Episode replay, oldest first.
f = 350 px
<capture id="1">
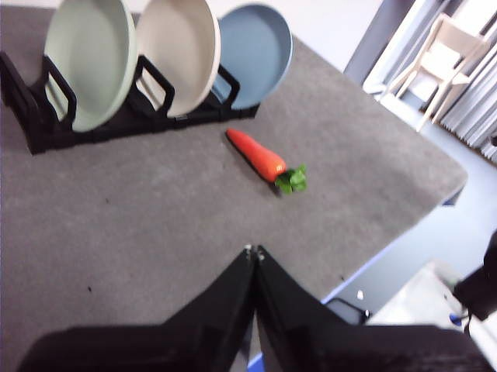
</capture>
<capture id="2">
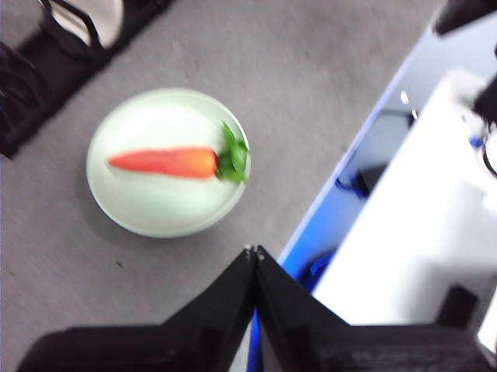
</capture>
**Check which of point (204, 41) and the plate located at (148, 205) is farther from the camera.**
point (204, 41)

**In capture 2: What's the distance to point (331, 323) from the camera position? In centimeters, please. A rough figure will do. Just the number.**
8

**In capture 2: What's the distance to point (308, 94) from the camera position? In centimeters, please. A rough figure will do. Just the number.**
51

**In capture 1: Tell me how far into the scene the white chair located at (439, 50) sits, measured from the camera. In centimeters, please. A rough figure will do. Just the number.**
281

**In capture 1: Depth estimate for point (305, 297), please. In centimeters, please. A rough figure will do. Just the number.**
9

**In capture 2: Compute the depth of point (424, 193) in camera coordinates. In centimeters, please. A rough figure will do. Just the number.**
44

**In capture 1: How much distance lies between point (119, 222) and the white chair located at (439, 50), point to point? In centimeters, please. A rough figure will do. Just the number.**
310

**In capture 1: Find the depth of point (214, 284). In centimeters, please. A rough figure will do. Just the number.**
10

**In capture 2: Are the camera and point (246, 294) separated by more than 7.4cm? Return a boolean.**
true

